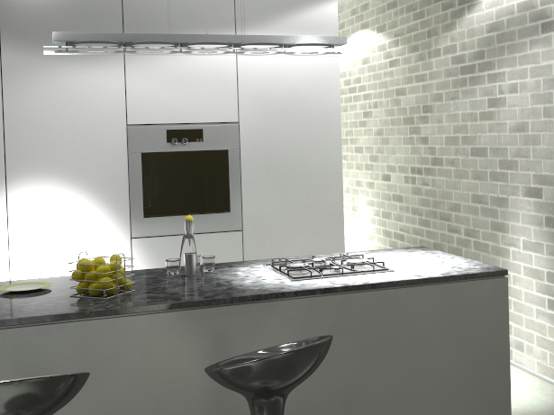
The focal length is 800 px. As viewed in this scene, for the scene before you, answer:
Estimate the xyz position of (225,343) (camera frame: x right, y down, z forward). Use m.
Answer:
(-0.20, 0.54, 3.28)

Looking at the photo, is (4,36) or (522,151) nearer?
(4,36)

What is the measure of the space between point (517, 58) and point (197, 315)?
3.06 meters

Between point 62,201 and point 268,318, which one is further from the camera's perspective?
point 62,201

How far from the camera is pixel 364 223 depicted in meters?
8.06

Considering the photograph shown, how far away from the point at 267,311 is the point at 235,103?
214cm

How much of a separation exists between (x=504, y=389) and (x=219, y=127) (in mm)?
2447

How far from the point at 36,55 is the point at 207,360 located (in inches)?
96.3

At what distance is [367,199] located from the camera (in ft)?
26.1

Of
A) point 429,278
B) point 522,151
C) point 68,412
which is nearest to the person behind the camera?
point 68,412

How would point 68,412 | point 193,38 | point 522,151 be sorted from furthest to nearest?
1. point 522,151
2. point 193,38
3. point 68,412

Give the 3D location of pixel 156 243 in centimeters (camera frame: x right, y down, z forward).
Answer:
(-75, 22, 509)

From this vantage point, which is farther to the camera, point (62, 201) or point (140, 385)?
point (62, 201)

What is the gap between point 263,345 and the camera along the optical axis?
333 cm

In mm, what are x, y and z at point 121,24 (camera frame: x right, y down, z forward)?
(-952, -1121, 4922)

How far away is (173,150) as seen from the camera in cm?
506

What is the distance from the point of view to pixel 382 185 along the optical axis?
7.54 metres

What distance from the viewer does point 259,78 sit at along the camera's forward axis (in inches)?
204

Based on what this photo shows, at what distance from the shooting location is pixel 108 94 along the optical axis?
194 inches

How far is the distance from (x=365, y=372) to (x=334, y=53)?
63.0 inches

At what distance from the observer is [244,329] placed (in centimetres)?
330

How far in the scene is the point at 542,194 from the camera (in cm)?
500

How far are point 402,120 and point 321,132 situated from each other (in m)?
1.91
